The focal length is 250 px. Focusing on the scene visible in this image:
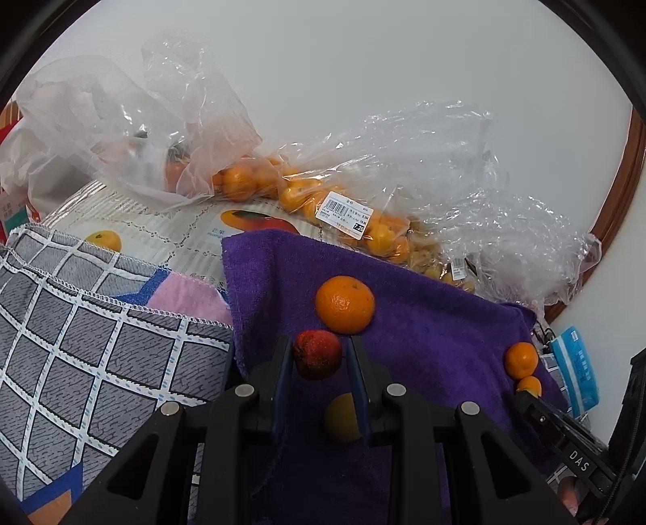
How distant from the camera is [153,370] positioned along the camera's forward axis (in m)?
0.10

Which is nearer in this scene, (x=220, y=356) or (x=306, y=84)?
(x=220, y=356)

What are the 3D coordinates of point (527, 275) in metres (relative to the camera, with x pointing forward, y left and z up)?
(0.253, -0.287, 0.008)

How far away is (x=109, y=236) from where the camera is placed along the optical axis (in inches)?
5.82

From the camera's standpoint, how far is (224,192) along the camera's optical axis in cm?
24.3

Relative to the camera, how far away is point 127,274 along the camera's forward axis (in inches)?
5.42

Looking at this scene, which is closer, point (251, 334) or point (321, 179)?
point (251, 334)

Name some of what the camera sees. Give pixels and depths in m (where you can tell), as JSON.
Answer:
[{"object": "small red fruit", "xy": [317, 360], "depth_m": 0.105}, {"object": "checked cloth", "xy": [81, 343]}, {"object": "purple towel", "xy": [424, 323], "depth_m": 0.214}]

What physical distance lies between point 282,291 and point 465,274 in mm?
237

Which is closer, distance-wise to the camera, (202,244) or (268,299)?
(268,299)

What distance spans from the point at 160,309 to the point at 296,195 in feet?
0.63

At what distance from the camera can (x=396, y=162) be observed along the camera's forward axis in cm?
25.7

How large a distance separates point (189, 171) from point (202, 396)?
163 mm

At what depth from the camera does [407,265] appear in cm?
27.7

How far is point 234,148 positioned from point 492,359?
0.34 metres

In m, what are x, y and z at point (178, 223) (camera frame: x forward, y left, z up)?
(0.194, 0.127, 0.051)

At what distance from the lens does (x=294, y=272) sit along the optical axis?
171 millimetres

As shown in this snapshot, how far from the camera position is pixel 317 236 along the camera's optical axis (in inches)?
10.32
